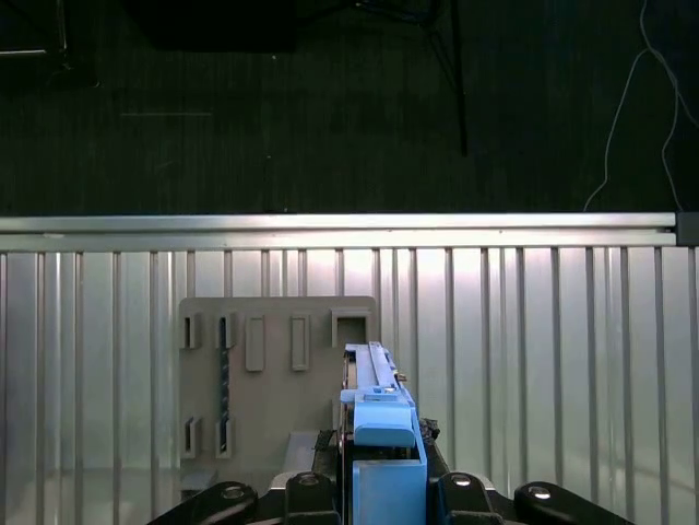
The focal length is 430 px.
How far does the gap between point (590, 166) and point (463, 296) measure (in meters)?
1.113

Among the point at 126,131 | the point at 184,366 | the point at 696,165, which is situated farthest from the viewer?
the point at 696,165

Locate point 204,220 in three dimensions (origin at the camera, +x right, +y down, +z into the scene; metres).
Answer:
(-0.152, -0.051, 0.459)

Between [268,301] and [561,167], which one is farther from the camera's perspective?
[561,167]

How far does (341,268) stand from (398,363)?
119 millimetres

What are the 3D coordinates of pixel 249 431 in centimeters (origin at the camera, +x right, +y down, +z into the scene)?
(-10.3, 17.0, 45.1)

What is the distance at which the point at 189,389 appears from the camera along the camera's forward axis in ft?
1.475

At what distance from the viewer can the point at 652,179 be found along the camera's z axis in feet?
4.391

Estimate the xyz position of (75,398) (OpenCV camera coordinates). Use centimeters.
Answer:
(-28.8, 13.8, 45.3)

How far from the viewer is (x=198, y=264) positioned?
0.461m

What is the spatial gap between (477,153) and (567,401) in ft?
3.211

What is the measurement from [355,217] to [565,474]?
364mm

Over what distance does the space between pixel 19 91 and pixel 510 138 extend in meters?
1.463

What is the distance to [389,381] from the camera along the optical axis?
0.182 metres

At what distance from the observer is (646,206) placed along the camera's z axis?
133.5 centimetres

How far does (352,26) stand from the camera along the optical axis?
4.238 ft

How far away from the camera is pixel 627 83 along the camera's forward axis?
1.346 m

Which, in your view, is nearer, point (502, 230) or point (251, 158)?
point (502, 230)

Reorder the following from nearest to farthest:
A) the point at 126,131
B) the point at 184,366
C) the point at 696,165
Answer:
the point at 184,366
the point at 126,131
the point at 696,165

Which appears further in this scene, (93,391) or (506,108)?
(506,108)

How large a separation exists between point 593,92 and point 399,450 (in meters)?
1.544

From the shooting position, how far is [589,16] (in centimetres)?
134.7

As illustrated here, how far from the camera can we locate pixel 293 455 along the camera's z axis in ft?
1.346
